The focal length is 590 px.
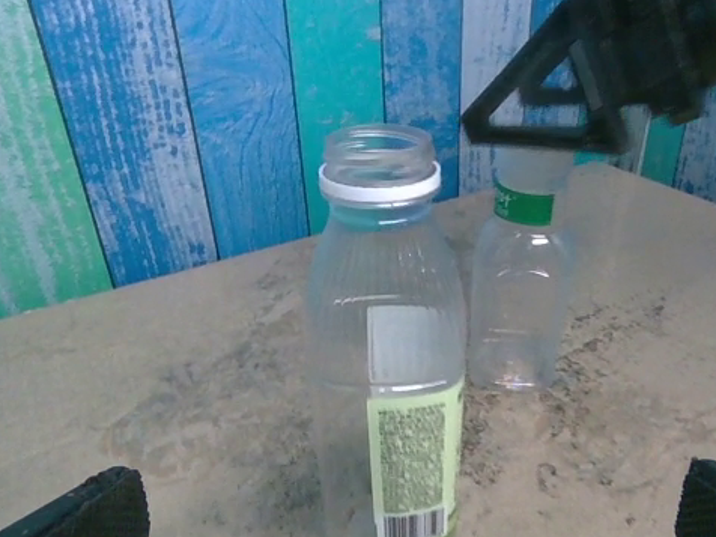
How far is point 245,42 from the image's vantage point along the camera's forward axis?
515 mm

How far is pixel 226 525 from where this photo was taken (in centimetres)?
29.9

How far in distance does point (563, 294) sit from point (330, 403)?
19.0cm

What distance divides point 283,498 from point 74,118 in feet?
1.12

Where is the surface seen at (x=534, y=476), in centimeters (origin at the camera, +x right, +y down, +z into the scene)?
(9.8, 11.5, 31.3)

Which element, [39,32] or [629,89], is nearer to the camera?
[629,89]

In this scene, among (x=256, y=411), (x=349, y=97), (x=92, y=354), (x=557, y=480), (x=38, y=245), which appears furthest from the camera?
(x=349, y=97)

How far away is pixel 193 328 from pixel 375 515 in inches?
10.56

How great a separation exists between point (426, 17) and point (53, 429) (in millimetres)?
480

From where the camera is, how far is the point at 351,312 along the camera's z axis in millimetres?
195

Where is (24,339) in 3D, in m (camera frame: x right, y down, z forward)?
(-0.249, 0.054, 0.459)

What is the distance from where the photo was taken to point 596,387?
0.37 metres

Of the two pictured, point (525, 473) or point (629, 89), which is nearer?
point (629, 89)

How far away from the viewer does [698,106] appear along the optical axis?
0.767 feet

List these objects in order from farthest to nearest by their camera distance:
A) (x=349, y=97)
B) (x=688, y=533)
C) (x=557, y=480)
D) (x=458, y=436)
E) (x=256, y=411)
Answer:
(x=349, y=97), (x=256, y=411), (x=557, y=480), (x=458, y=436), (x=688, y=533)

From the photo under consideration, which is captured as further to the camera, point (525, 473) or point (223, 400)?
point (223, 400)

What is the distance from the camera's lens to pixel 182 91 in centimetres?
50.6

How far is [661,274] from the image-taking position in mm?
498

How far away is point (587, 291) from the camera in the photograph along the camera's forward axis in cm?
47.9

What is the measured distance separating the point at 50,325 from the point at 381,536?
13.64 inches

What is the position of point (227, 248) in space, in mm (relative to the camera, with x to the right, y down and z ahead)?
(-123, -18, 577)

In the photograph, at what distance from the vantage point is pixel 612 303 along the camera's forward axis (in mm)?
461

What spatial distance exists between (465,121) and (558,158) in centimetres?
6.2
